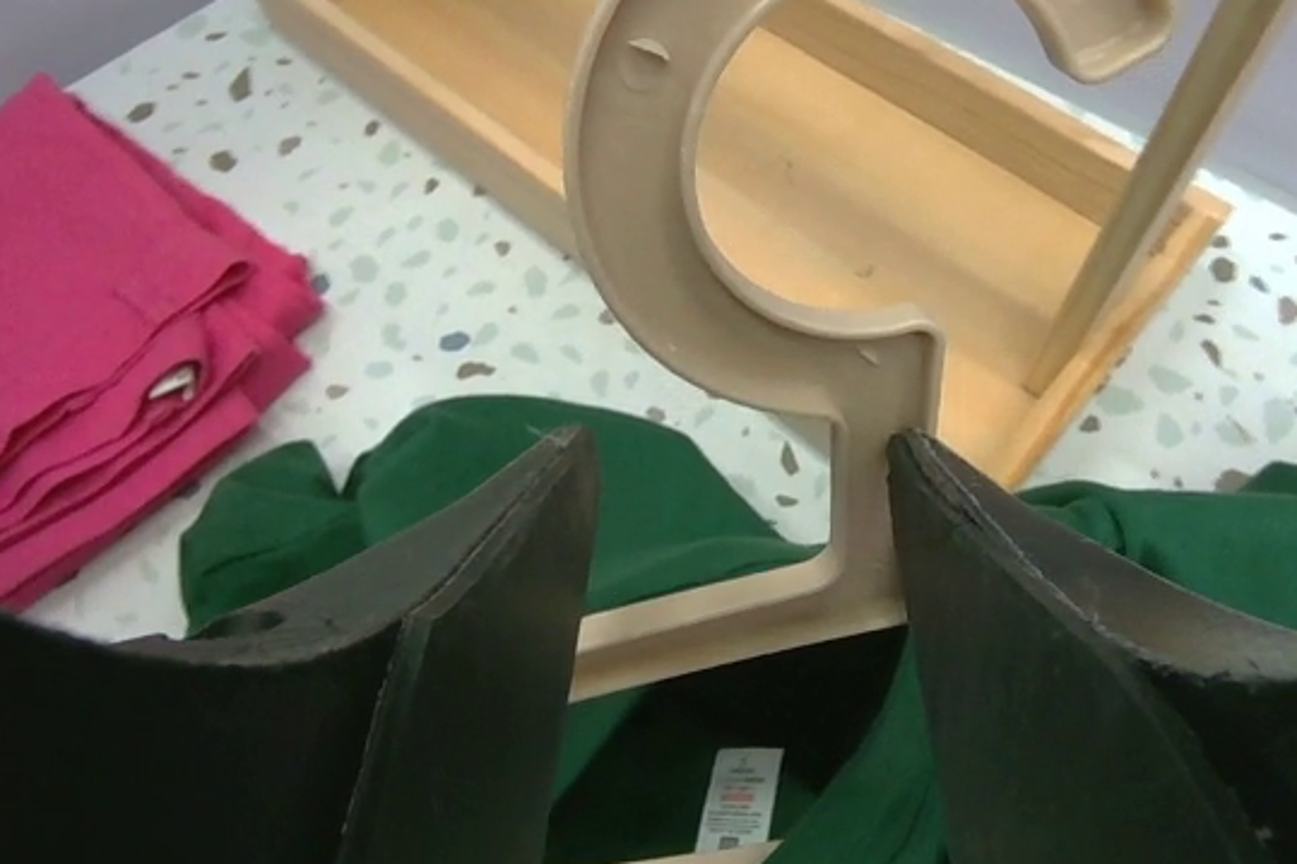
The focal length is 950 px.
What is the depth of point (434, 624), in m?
0.076
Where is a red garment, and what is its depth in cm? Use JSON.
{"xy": [111, 275], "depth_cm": 47.6}
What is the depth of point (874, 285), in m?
0.526
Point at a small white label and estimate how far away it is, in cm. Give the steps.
Pixel: (742, 785)
Edges: (707, 795), (774, 806)
Size in the image = sqrt((774 - 707)**2 + (806 - 795)**2) = 68 px
Physical size ~ 2.0 cm
Distance from the camera = focal length * physical size / size in the image = 950 * 2.0 / 68 = 27.9 cm
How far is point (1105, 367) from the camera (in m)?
0.448
